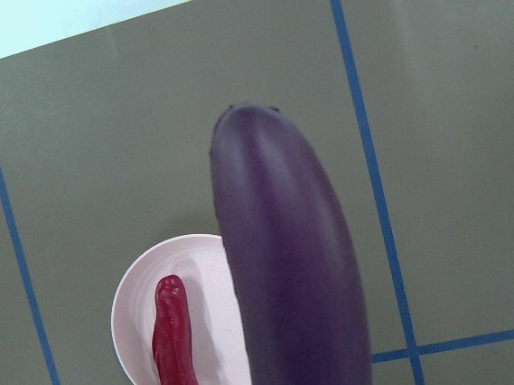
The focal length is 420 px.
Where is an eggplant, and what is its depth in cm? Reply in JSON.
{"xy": [291, 257], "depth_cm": 11.8}
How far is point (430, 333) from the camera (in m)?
0.43
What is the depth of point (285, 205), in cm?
11.9
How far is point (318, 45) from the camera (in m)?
0.42
